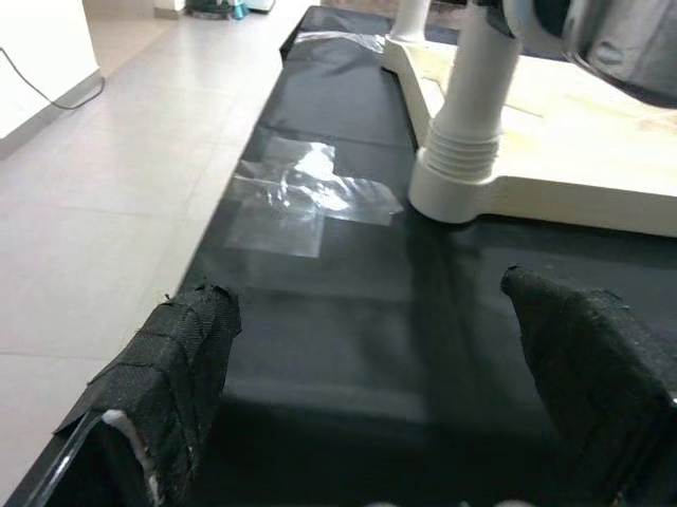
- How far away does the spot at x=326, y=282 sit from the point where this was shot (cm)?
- 23.1 centimeters or so.
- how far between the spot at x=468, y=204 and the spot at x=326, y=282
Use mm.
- 108 millimeters
